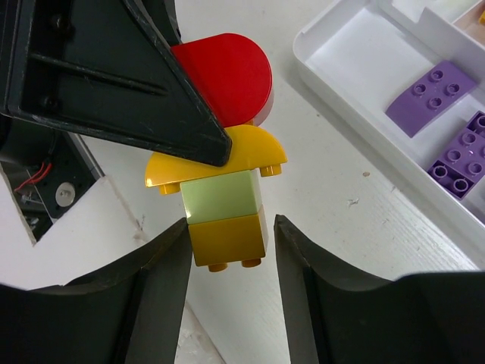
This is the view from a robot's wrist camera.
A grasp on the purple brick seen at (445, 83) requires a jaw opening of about 1.2 in.
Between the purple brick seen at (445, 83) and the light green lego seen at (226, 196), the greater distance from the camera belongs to the purple brick.
